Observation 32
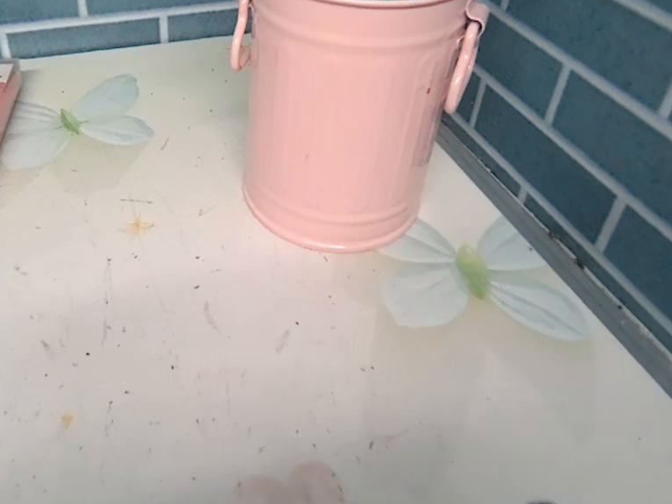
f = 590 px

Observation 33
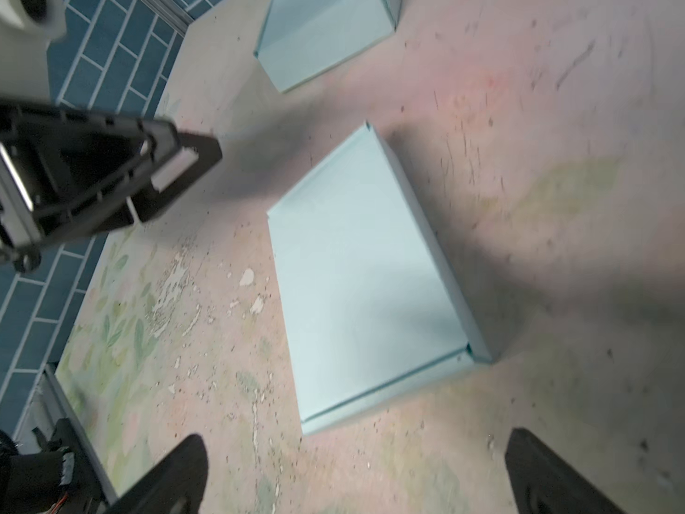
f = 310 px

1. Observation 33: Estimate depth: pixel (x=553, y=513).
6.8 centimetres
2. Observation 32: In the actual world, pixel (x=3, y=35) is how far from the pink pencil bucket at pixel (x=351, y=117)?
32.1 centimetres
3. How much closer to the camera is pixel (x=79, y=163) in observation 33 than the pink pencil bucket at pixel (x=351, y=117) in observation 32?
7.1 centimetres
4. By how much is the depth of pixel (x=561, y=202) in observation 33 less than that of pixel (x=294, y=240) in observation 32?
13.0 centimetres
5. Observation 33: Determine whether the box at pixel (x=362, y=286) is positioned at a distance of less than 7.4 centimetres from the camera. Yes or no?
No
